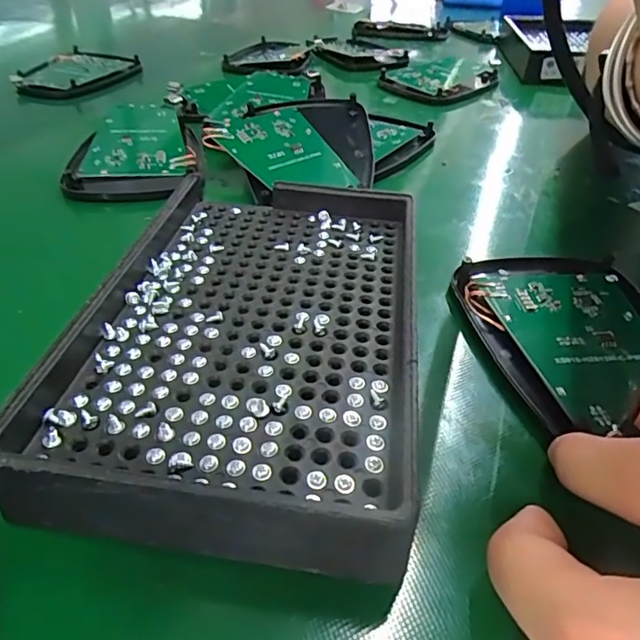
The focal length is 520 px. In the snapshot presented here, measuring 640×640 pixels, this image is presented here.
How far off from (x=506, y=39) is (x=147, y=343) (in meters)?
0.514

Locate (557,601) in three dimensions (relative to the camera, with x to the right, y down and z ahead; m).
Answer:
(0.037, 0.043, 0.081)

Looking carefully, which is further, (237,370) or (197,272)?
(197,272)

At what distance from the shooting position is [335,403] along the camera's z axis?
0.130 metres

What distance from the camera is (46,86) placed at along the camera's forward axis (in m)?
0.352

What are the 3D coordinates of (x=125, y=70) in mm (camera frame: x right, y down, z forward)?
(-149, -191, 394)

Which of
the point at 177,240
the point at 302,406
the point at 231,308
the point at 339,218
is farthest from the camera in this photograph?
the point at 339,218

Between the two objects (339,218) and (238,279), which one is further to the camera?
(339,218)

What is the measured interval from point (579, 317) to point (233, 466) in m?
0.125

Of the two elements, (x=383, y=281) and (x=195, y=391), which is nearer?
(x=195, y=391)

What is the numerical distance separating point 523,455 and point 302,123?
196mm

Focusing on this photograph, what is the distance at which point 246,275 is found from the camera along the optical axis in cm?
17.1

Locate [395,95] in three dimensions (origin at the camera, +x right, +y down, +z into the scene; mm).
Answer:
(54, -161, 371)

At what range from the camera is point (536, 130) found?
42.7 centimetres

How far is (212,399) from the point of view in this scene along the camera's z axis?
12.9 centimetres

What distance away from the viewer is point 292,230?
0.196 meters

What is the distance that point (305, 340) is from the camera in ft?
0.484

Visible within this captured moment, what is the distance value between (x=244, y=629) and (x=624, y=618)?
0.218ft

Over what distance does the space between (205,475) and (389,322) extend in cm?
7.1

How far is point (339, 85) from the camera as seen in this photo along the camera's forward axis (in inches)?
15.57

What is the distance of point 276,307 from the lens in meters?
0.158

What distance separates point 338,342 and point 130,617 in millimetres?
81

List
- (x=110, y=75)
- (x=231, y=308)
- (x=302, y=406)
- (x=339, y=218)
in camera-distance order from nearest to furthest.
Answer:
1. (x=302, y=406)
2. (x=231, y=308)
3. (x=339, y=218)
4. (x=110, y=75)
